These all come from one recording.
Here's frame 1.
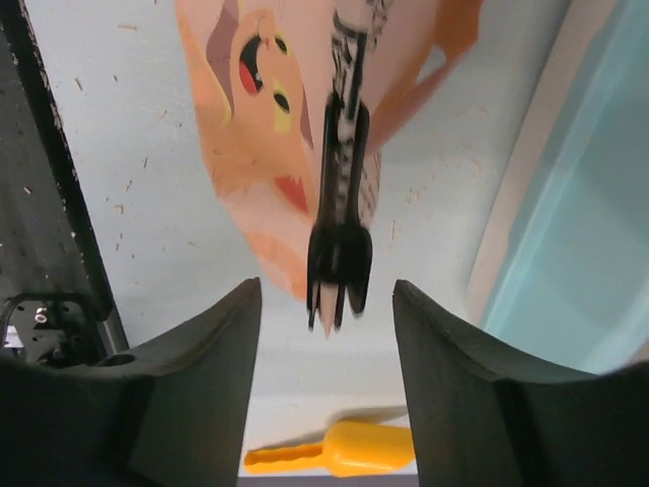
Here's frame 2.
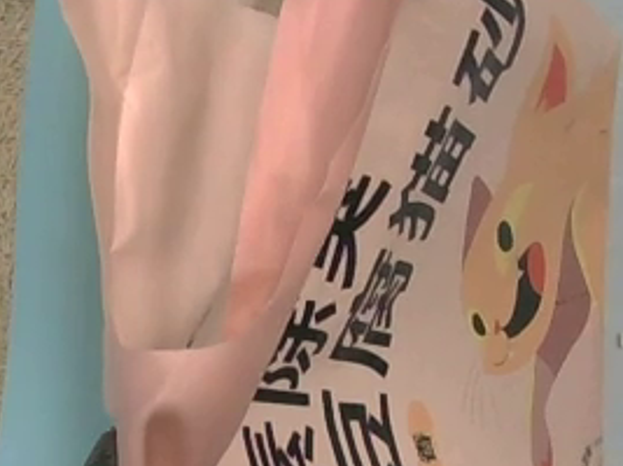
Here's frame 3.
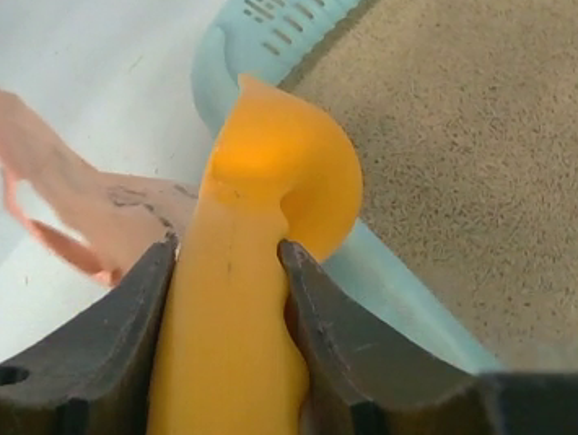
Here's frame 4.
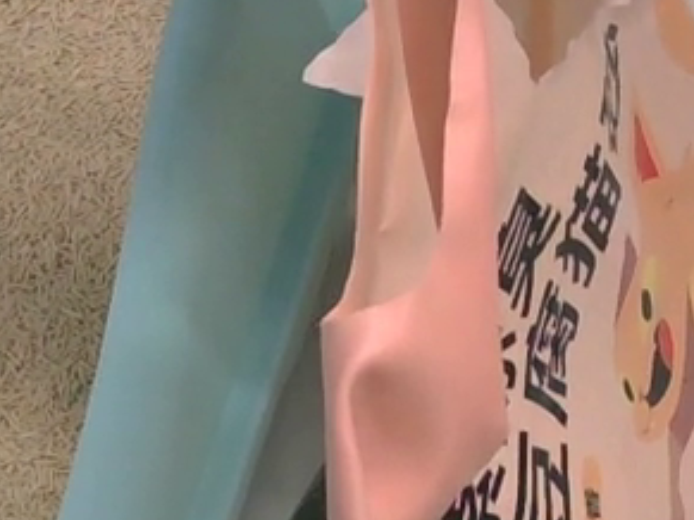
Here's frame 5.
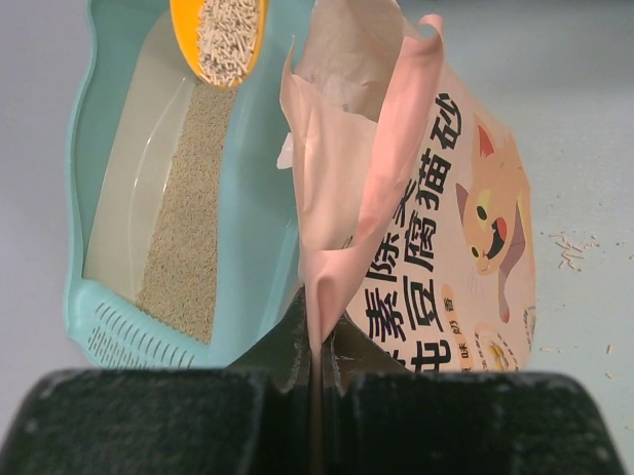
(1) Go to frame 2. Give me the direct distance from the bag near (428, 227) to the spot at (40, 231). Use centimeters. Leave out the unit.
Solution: 12.7
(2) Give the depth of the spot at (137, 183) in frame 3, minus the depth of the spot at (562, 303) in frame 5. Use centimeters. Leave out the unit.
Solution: 13.1
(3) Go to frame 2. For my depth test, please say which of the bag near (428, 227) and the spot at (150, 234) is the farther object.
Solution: bag near (428, 227)
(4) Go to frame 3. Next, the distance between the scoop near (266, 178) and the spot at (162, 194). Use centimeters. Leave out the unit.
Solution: 28.6
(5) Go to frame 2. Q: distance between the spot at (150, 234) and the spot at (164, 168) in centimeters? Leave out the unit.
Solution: 0.9
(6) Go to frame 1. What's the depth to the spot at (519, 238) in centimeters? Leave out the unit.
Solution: 24.4
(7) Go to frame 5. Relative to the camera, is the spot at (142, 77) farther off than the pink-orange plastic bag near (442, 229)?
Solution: Yes.
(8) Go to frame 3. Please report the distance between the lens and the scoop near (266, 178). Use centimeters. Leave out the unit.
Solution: 16.7
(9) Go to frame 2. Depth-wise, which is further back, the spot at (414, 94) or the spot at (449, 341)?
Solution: spot at (449, 341)
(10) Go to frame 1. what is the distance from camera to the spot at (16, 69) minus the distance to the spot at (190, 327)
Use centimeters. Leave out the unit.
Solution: 16.1
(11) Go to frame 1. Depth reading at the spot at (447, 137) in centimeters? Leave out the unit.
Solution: 30.3
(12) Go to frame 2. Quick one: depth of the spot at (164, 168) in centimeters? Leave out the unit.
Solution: 10.8
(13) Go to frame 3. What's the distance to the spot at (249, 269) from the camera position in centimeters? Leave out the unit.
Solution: 11.9
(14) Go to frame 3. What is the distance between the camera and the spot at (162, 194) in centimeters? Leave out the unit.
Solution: 44.0
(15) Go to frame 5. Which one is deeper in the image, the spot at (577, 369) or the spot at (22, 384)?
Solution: spot at (22, 384)
